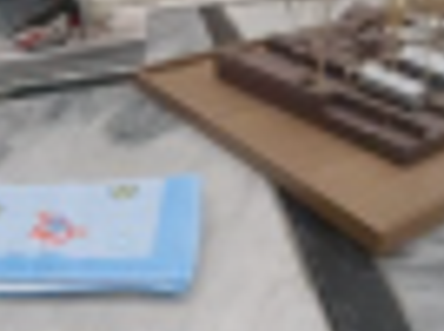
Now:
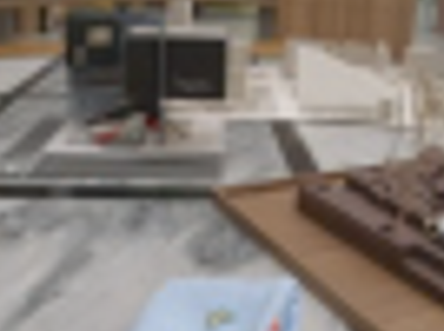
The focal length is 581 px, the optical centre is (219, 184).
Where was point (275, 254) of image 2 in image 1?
[194, 121]
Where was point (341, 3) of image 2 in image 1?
out of view
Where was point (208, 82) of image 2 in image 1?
out of view
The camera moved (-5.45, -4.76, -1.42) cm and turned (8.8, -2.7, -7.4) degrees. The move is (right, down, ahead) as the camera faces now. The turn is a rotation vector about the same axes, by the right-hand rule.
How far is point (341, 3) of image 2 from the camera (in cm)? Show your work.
Match in image 1: out of view, so can't triangulate
Depth by eye ≈ 274.2 cm
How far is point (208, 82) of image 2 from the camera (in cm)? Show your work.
Match in image 1: out of view, so can't triangulate
Depth by eye ≈ 85.6 cm
